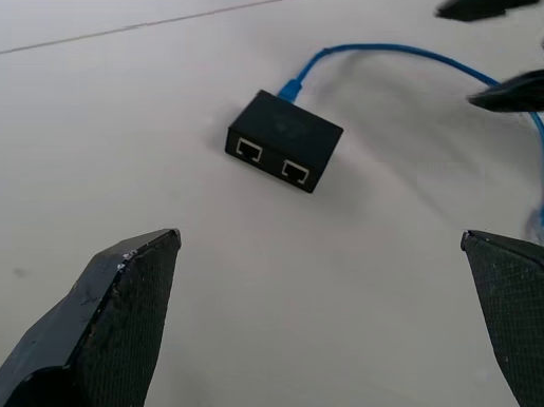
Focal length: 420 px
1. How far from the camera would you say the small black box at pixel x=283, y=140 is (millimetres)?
The camera is 218 millimetres from the small black box at pixel x=283, y=140.
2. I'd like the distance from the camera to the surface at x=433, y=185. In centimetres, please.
It's 24.7 centimetres away.
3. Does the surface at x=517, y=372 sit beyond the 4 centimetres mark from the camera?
Yes.
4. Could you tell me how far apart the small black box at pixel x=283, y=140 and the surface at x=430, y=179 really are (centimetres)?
Best guess: 9.6 centimetres.
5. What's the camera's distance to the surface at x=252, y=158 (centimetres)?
Roughly 22.0 centimetres from the viewpoint.
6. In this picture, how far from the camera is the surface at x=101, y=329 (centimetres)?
About 6.2 centimetres from the camera.
